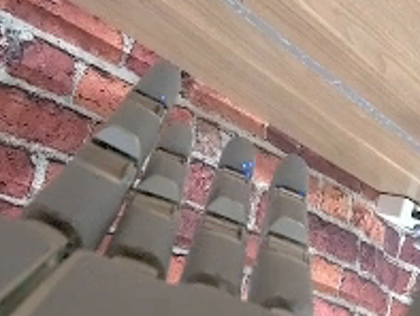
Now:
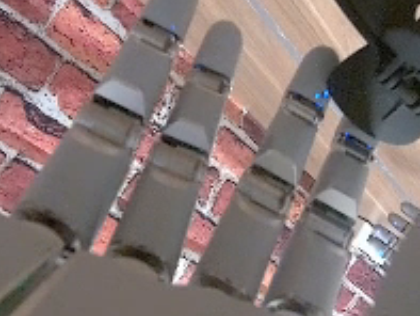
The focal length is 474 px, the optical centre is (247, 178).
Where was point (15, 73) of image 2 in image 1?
[55, 144]
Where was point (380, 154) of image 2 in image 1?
[404, 128]
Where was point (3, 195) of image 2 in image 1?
hidden
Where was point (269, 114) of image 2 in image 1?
[291, 119]
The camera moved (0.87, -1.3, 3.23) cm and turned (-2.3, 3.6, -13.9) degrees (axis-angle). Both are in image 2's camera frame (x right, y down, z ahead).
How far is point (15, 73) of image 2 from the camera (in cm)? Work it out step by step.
Match in image 1: (55, 144)
Lens distortion: small, but non-square pixels can throw off triangulation
Depth ≈ 58.4 cm
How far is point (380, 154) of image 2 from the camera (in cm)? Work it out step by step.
Match in image 1: (404, 128)
Lens distortion: small
With the camera's turn undone = (404, 128) rotated by (2.3, -3.6, 13.9) degrees = (382, 145)
Parallax in y = 145 − 154 = -9 px, too small to triangulate
Depth ≈ 61.5 cm
